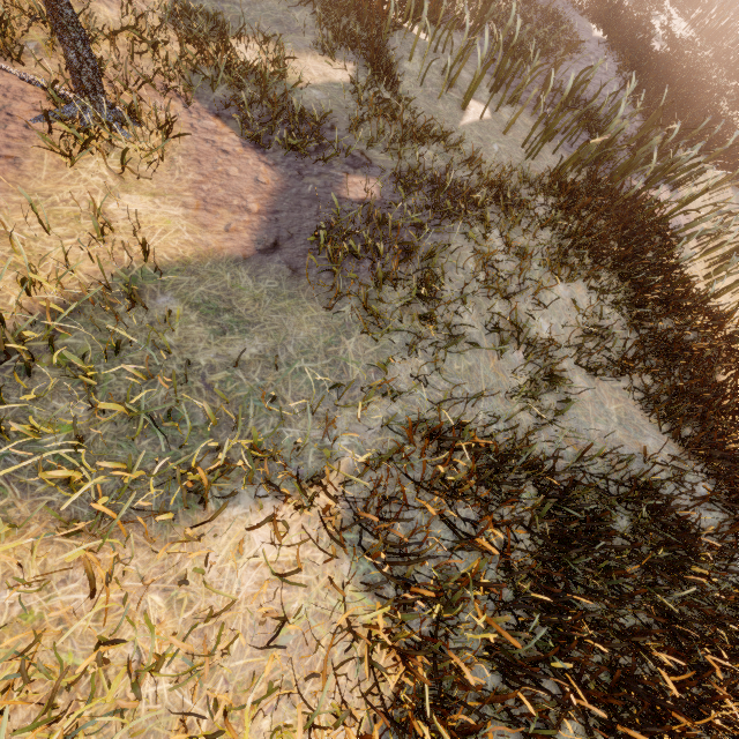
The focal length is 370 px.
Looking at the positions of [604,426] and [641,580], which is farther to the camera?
[604,426]

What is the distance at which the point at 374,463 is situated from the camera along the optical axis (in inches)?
122

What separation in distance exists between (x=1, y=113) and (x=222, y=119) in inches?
91.9

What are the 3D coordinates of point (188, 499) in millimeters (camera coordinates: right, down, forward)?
(-1234, 887, 2523)

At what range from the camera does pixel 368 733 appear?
90.0 inches

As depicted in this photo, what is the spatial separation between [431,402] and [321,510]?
60.8 inches

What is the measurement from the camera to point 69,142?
13.4 feet

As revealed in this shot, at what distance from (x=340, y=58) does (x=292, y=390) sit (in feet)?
22.1

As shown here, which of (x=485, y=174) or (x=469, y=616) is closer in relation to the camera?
(x=469, y=616)

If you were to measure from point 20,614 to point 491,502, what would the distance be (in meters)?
3.49

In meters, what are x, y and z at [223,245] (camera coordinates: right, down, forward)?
(-1.54, -1.31, 3.90)

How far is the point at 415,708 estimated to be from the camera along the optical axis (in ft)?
7.65

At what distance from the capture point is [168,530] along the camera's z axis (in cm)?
239

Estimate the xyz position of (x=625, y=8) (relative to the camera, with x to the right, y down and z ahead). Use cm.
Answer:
(982, -1385, 1418)

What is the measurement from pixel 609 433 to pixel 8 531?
19.3 ft

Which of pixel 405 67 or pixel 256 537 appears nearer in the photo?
pixel 256 537

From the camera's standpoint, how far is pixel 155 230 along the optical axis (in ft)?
12.3

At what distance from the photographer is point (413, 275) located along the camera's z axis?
13.6 feet

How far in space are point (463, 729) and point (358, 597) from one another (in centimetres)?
116

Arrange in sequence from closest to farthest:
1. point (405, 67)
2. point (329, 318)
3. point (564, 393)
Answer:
point (329, 318) → point (564, 393) → point (405, 67)

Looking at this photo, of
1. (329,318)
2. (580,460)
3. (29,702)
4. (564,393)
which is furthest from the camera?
(564,393)

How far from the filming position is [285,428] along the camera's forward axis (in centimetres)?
302

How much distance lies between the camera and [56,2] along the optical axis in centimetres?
357
